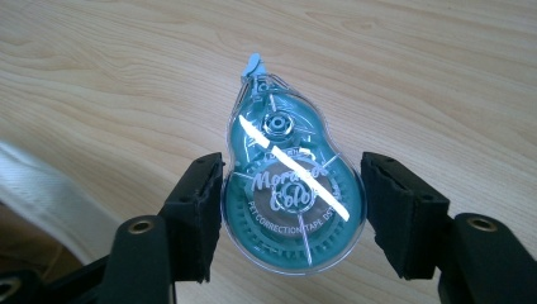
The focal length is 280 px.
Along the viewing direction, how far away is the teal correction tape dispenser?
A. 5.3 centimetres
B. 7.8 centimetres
B

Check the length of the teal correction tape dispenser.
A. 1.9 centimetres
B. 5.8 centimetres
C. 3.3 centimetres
B

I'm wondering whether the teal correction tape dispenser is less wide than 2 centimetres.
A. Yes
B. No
B

